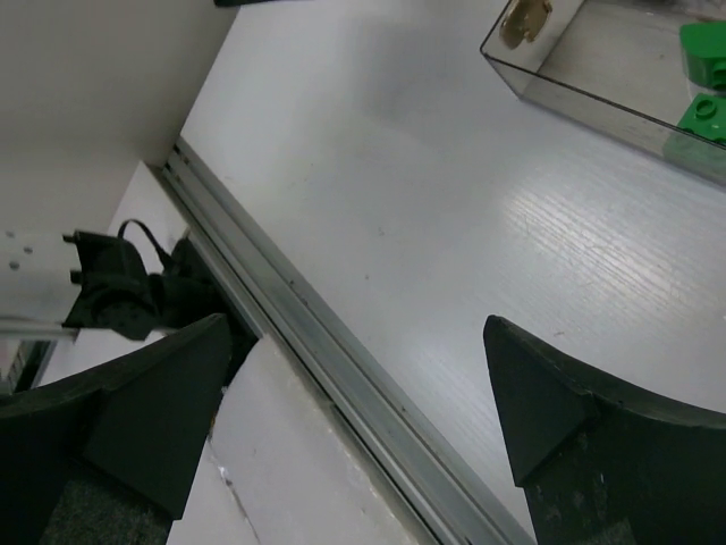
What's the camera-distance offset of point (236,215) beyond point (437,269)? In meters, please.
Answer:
About 0.173 meters.
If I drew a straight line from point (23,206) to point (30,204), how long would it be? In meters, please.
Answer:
About 0.008 meters.
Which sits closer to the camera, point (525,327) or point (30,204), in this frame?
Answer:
Point (525,327).
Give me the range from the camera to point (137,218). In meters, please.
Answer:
About 0.636 meters.
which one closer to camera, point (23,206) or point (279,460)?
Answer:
Point (279,460).
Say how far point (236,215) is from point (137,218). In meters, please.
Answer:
About 0.220 meters.
